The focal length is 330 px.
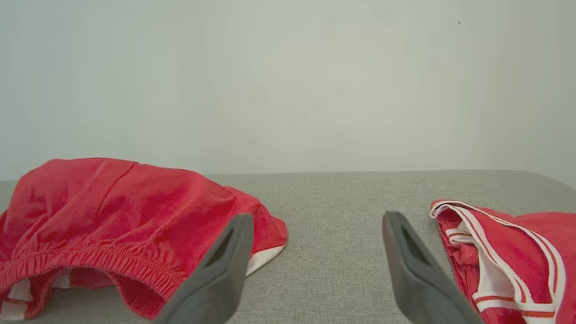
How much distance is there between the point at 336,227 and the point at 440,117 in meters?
0.399

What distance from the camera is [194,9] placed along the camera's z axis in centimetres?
62.3

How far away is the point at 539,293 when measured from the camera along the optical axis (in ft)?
0.613

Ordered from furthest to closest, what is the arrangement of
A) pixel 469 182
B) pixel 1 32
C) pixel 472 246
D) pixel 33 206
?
pixel 1 32, pixel 469 182, pixel 33 206, pixel 472 246

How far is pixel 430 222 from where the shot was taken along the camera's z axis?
324 millimetres

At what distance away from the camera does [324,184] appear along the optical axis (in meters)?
0.443

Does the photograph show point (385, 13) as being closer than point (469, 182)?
No

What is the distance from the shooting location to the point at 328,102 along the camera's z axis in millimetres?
636

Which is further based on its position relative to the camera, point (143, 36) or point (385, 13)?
point (143, 36)

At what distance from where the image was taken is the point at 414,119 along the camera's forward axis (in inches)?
24.31

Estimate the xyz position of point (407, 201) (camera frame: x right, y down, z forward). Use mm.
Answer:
(142, 46, 371)

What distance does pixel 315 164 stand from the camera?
2.238 ft

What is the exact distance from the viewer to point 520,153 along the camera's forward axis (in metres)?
0.599

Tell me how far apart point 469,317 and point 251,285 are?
22.5 cm

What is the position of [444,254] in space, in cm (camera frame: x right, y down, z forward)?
(14.3, 8.3, 27.3)

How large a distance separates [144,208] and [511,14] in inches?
24.69

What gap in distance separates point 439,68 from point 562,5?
21.7cm
